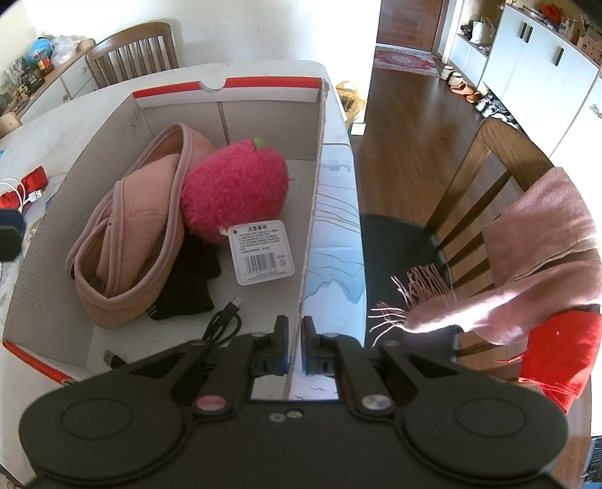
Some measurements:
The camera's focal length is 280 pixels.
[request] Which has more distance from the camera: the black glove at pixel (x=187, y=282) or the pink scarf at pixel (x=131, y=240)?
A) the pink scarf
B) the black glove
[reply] B) the black glove
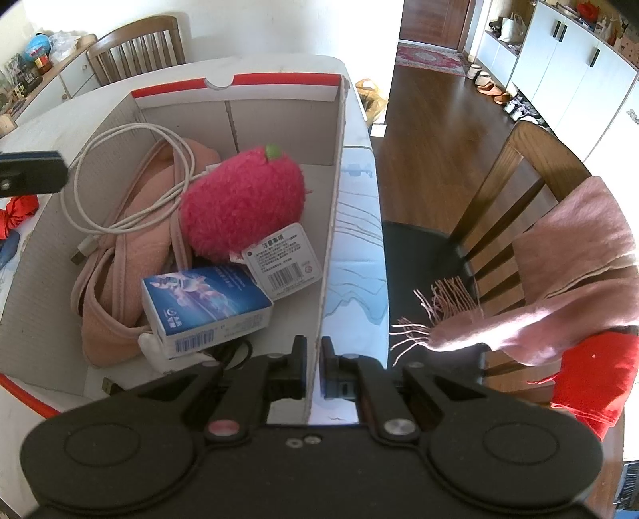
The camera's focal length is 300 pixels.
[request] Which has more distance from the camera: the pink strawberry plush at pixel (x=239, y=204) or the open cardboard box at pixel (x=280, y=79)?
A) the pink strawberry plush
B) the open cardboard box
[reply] B) the open cardboard box
